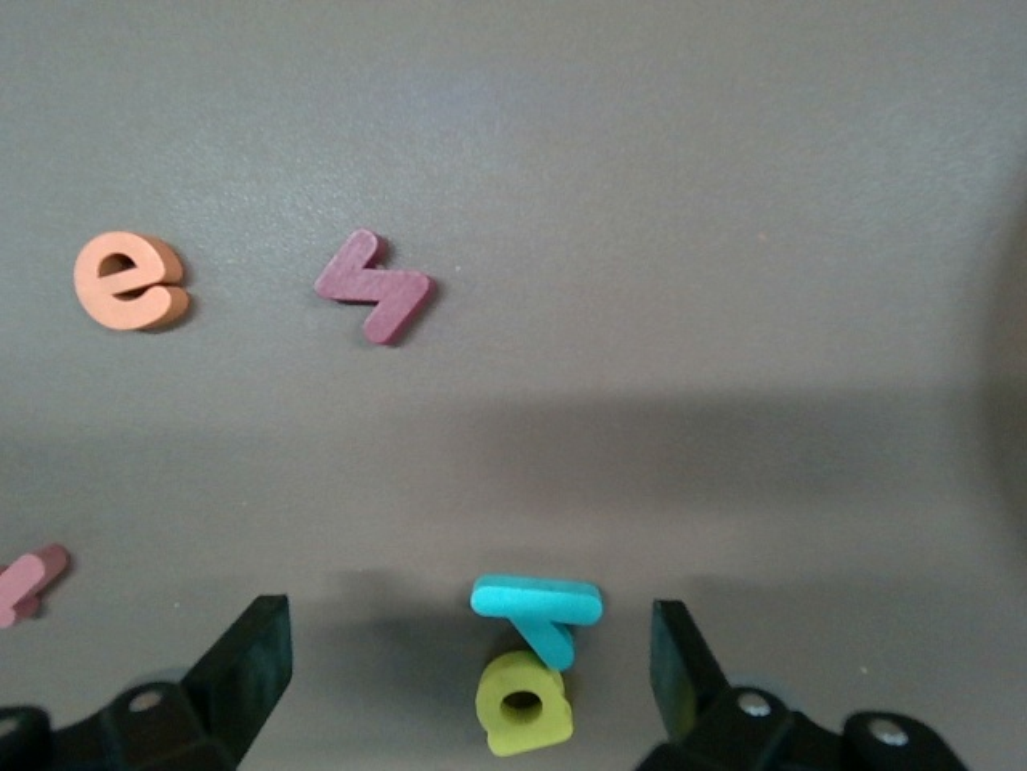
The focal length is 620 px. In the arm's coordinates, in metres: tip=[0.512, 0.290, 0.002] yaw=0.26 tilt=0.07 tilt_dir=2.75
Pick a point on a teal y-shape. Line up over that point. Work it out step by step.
Teal y-shape: pixel (538, 604)
Where the gripper would land: (478, 608)
Error right in the image: about 0.016 m
Error up in the image: about 0.001 m
Image right, in the arm's axes = (cos(yaw), sin(yaw)) = (cos(0.26), sin(0.26)) = (0.966, 0.257)
Image up, in the arm's axes = (-sin(yaw), cos(yaw)) = (-0.257, 0.966)
Move = error right * image right + error up * image up = 0.016 * (0.966, 0.257) + 0.001 * (-0.257, 0.966) = (0.015, 0.005) m
Goal = tip + move = (0.512, 0.290) + (0.015, 0.005) = (0.527, 0.295) m
Length of the move = sqrt(0.015^2 + 0.005^2) = 0.016 m
Lined up before the move (within 0.02 m)? 0.016 < 0.02, so yes
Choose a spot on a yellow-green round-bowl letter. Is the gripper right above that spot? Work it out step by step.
Yellow-green round-bowl letter: pixel (525, 704)
Where the gripper would land: (478, 608)
Error right in the image: about 0.011 m
Error up in the image: about -0.032 m
Image right, in the arm's axes = (cos(yaw), sin(yaw)) = (cos(0.26), sin(0.26)) = (0.966, 0.257)
Image up, in the arm's axes = (-sin(yaw), cos(yaw)) = (-0.257, 0.966)
Move = error right * image right + error up * image up = 0.011 * (0.966, 0.257) + (-0.032) * (-0.257, 0.966) = (0.019, -0.028) m
Goal = tip + move = (0.512, 0.290) + (0.019, -0.028) = (0.531, 0.262) m
Length of the move = sqrt(0.019^2 + (-0.028)^2) = 0.034 m
Lined up (within 0.02 m)? 0.034 >= 0.02, so no
